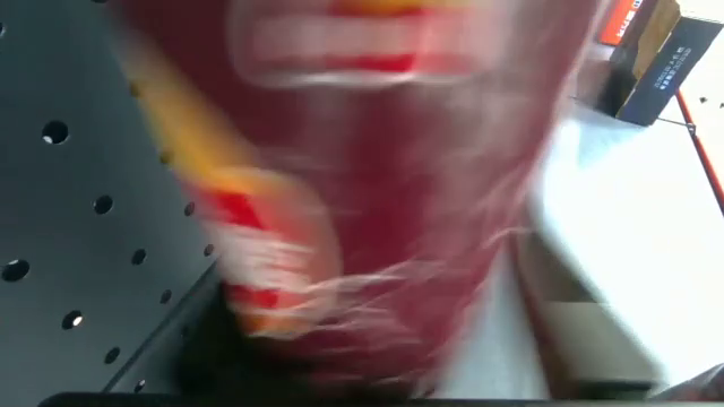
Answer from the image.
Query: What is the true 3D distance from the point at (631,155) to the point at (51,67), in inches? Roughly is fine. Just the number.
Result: 18
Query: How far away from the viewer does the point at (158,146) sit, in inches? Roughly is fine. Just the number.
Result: 5
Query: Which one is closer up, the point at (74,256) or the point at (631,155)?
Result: point at (74,256)
